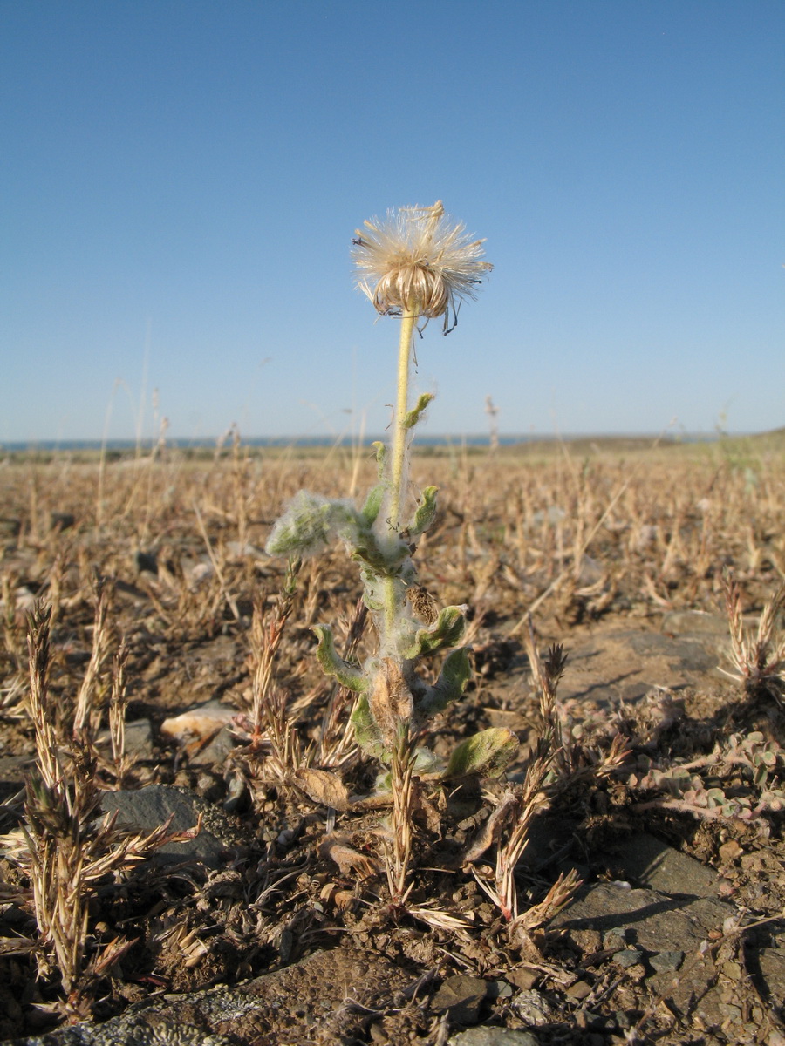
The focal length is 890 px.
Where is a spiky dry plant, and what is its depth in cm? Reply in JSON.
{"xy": [70, 841], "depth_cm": 16.5}
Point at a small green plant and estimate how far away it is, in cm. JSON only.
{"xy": [392, 526], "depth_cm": 18.9}
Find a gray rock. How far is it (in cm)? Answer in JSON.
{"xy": [658, 935], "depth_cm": 18.0}
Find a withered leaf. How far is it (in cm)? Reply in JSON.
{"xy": [391, 699], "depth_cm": 19.1}
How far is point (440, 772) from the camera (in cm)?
19.9
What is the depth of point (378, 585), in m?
0.20
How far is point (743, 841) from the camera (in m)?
0.21
